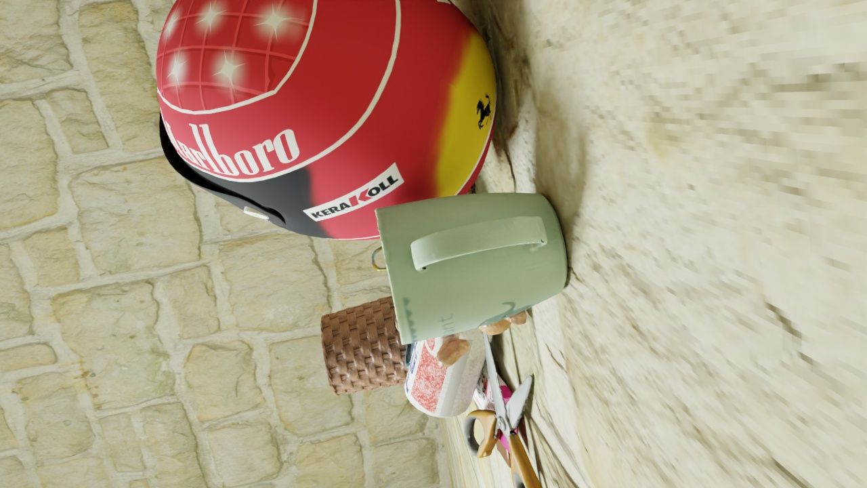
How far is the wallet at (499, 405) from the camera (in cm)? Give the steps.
Edge pixels: (489, 344), (503, 457)
Real size ~ 13.6 cm
Size in the image = sqrt((503 - 489)**2 + (457 - 344)**2) = 114 px
Focal length ~ 620 px
Distance from the camera = focal length * real size / size in the image = 620 * 13.6 / 114 = 74.0 cm
